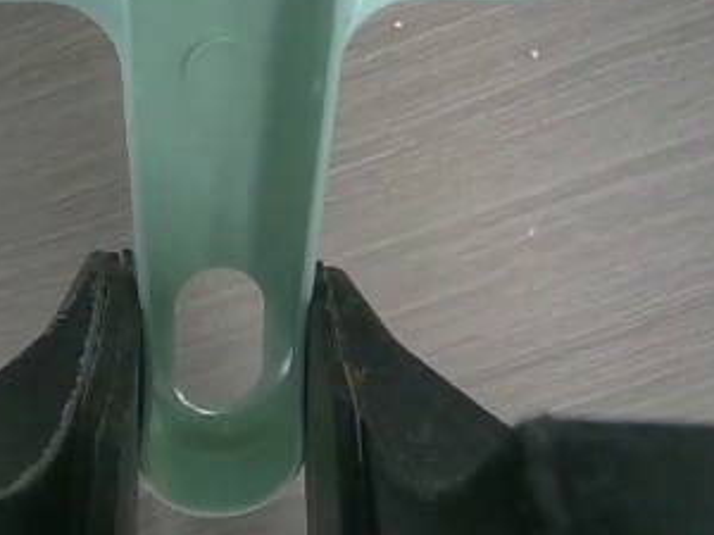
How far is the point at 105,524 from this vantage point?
0.09 metres

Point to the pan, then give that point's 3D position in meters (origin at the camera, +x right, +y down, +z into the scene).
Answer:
(224,86), at (-0.016, -0.022, 0.114)

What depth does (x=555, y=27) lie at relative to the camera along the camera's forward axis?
372 millimetres

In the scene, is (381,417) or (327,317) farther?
(327,317)

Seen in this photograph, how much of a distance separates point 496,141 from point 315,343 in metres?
0.28

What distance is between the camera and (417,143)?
1.255 feet

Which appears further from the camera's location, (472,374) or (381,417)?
(472,374)

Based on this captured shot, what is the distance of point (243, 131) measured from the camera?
4.63 inches

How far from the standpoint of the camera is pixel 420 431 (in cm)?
8.4

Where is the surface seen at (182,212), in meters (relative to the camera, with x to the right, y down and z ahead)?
(-0.023, -0.007, 0.121)

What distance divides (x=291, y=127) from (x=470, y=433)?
0.05m

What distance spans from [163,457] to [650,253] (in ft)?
1.00

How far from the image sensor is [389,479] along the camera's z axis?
0.07m

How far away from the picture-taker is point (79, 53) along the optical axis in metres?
0.36

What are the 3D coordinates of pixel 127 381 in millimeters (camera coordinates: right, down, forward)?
(-25, 12, 102)

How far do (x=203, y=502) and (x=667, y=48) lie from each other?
0.30 metres

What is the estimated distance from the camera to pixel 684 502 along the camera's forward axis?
0.116 ft

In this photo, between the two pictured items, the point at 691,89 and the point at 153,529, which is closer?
the point at 691,89
